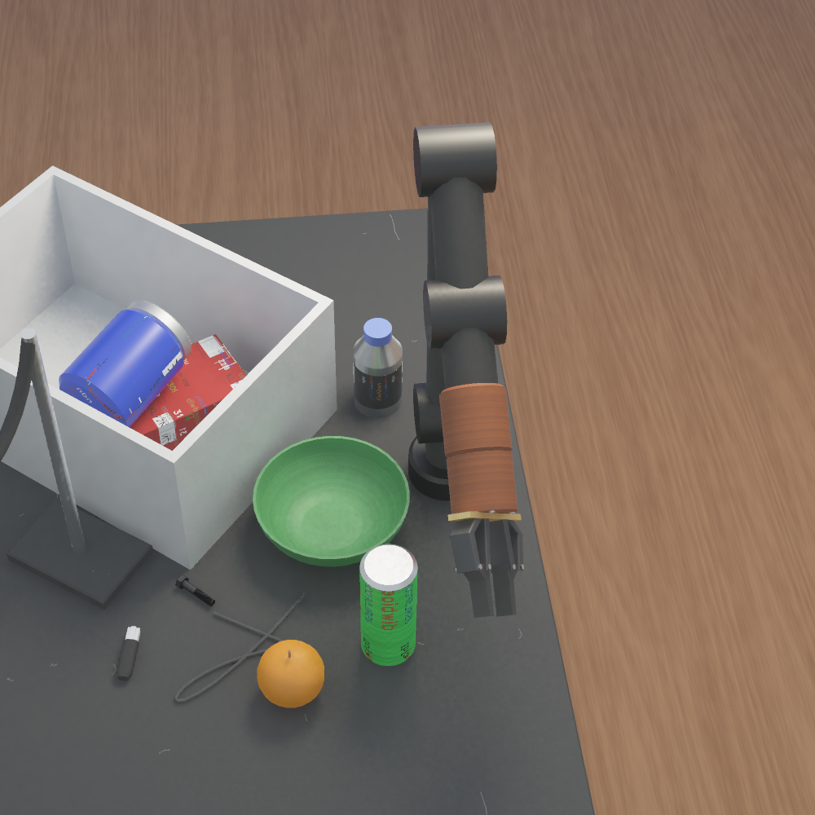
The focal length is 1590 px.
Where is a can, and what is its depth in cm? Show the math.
Pixel: (388, 604)
Endpoints: (360, 605), (416, 605)
Span in pixels = 416 - 360 = 56 px
True span ≈ 5.1 cm
Distance = focal length · true span / span in pixels = 1590 · 5.1 / 56 = 144.8 cm
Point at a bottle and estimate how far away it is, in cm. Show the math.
Pixel: (377, 370)
Endpoints: (354, 367), (402, 367)
Span in pixels = 402 - 354 = 48 px
True span ≈ 5.2 cm
Distance = focal length · true span / span in pixels = 1590 · 5.2 / 48 = 172.2 cm
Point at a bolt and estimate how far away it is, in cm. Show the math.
Pixel: (194, 590)
Endpoints: (177, 579), (215, 601)
Span in pixels = √((215 - 177)² + (601 - 579)²) = 44 px
True span ≈ 4.6 cm
Distance = focal length · true span / span in pixels = 1590 · 4.6 / 44 = 166.2 cm
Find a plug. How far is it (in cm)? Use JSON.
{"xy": [128, 654], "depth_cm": 153.3}
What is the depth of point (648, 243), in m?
2.955
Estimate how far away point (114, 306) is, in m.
1.857
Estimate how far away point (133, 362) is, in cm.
160.2
